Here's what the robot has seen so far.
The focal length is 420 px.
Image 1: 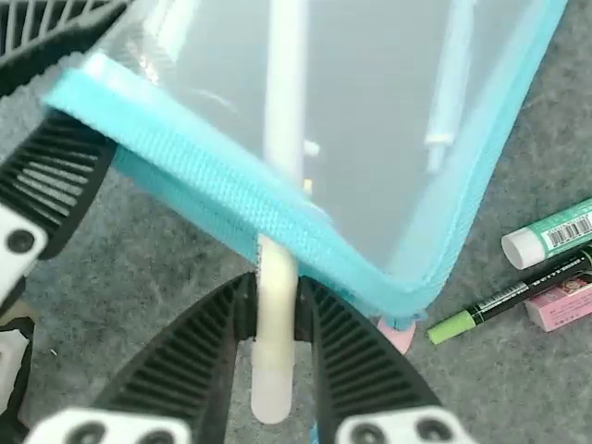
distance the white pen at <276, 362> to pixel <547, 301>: 17.7 cm
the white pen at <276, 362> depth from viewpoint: 12.7 cm
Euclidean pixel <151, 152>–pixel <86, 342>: 16.0 cm
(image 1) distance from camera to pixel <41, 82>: 20.4 cm
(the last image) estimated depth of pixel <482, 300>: 24.0 cm
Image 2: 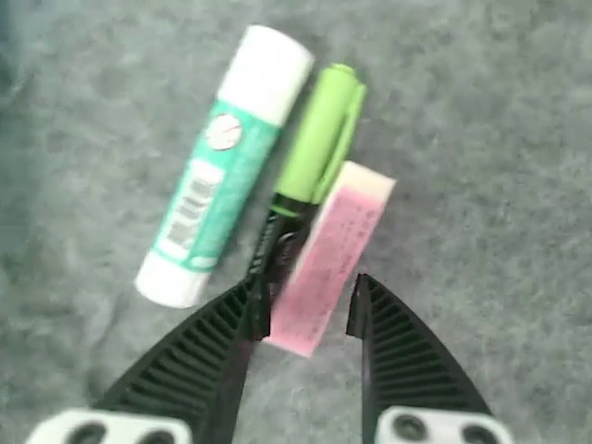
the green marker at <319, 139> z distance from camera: 12.3 cm
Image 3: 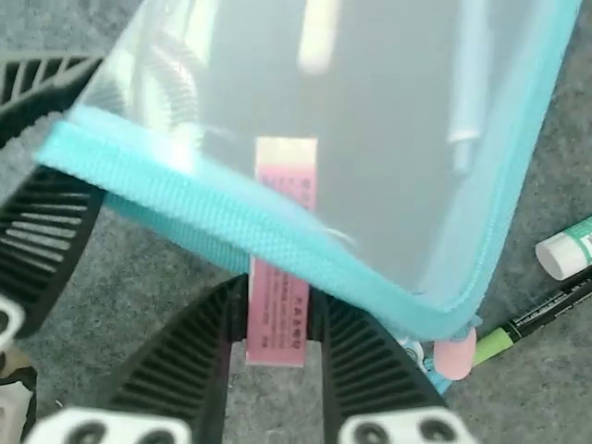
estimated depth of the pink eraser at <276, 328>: 12.0 cm
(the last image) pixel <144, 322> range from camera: 21.5 cm
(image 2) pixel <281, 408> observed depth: 14.6 cm
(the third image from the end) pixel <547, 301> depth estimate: 23.1 cm
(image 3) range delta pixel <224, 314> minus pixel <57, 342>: -10.6 cm
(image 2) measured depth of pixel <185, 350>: 9.7 cm
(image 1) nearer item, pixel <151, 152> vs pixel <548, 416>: pixel <151, 152>
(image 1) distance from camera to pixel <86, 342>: 23.6 cm
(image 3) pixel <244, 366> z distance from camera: 22.0 cm
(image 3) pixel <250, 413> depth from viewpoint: 22.4 cm
